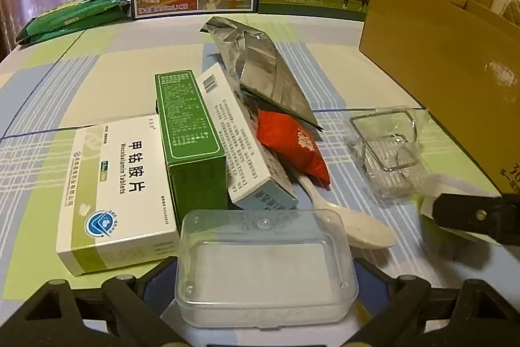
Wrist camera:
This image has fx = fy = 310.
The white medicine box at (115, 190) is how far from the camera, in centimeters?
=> around 17.2 centimeters
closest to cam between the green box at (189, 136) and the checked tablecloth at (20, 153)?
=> the green box
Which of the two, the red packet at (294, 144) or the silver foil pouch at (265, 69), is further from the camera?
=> the silver foil pouch
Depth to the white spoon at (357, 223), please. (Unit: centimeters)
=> around 18.2 centimeters
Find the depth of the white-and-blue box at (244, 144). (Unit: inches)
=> around 7.2 inches
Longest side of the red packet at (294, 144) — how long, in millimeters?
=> around 59 millimeters
